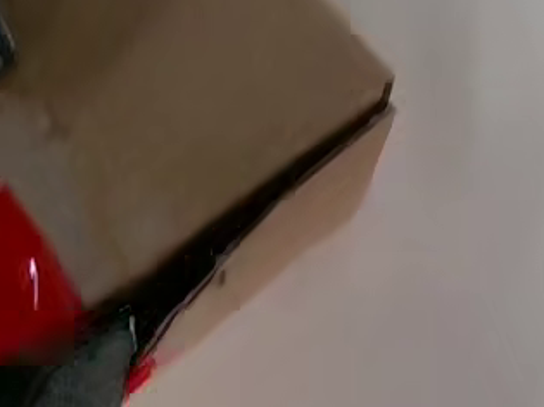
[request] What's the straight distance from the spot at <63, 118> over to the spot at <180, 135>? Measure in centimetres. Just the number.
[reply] 1.9
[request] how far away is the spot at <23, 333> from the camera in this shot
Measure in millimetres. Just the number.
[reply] 103
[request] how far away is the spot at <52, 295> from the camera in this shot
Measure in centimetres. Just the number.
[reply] 10.6
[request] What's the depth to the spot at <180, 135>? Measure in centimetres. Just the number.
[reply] 11.5
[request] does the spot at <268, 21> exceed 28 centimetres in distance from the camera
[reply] No
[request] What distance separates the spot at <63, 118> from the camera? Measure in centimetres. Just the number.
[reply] 11.6
